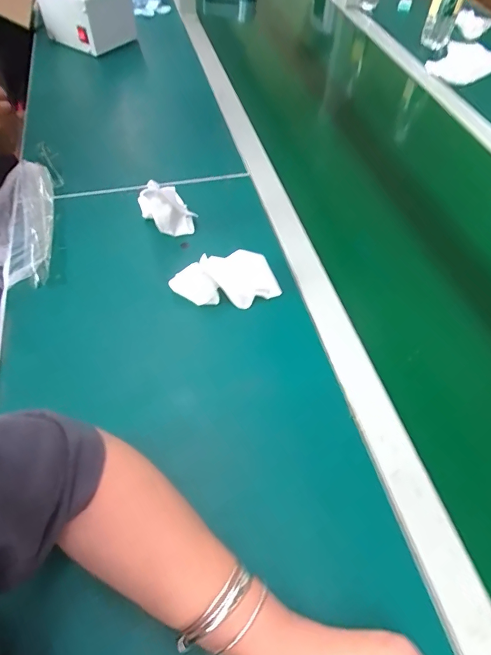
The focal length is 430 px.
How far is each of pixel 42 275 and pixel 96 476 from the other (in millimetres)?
319

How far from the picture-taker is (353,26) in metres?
1.209

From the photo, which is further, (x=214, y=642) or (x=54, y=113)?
(x=54, y=113)

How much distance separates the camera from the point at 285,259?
0.579 metres

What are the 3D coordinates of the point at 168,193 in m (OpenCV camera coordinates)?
(-0.096, -0.169, 0.541)

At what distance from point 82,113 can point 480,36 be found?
996 millimetres

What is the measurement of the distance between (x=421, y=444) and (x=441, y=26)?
97.2 cm

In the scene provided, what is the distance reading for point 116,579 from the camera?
0.302m

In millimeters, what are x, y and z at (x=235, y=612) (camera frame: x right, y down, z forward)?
(-7, 188, 285)

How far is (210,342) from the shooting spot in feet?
1.616

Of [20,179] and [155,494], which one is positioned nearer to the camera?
[155,494]

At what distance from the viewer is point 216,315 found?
515 millimetres

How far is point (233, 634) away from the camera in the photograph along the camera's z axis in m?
0.277

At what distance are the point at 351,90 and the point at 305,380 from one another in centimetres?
120.2

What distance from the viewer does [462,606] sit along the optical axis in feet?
1.117

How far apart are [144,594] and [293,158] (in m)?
1.554

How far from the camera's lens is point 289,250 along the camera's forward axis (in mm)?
594

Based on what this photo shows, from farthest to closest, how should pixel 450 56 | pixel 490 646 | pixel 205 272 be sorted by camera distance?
pixel 450 56
pixel 205 272
pixel 490 646

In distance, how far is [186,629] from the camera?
28.5 centimetres

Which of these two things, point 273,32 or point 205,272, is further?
point 273,32

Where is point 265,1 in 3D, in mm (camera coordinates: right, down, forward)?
(62, -998, 1316)

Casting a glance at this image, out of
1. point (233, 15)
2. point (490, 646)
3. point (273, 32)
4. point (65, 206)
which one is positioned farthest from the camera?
point (273, 32)

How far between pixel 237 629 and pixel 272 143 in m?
1.568
